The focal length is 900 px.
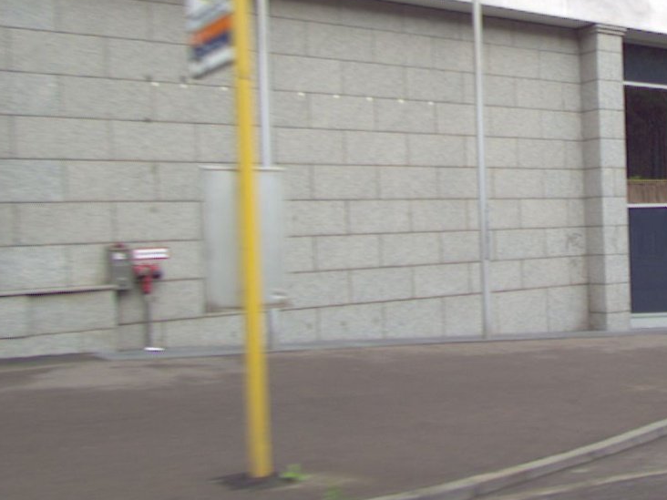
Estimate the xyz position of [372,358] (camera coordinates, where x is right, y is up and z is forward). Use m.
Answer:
(0.45, -1.15, 10.04)

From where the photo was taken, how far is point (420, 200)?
13.2 meters

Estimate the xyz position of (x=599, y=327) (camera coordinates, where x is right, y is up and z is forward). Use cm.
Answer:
(437, -123, 1439)

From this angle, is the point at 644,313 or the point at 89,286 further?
the point at 644,313

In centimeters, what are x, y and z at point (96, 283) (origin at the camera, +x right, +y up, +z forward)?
(-258, -36, 1074)

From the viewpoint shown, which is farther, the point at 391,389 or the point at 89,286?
the point at 89,286

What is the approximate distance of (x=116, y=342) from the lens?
36.8ft

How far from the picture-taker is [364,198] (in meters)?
12.8

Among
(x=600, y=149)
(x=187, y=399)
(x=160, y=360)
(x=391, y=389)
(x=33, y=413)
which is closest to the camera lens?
(x=33, y=413)

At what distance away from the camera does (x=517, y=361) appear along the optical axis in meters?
10.2

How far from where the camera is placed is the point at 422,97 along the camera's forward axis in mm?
13261

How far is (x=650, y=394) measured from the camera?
8.39m

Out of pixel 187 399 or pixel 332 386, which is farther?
pixel 332 386

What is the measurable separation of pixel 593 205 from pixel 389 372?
22.2ft

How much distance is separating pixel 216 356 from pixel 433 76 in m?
5.61

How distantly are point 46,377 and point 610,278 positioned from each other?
9125 mm

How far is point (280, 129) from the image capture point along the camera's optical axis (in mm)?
12235

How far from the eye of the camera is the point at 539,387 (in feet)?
28.4

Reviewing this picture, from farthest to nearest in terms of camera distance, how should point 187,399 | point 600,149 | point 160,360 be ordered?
point 600,149 → point 160,360 → point 187,399

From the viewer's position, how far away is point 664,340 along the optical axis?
489 inches

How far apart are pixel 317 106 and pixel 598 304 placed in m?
5.76

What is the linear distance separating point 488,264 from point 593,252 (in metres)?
3.21

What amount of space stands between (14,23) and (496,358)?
646 centimetres
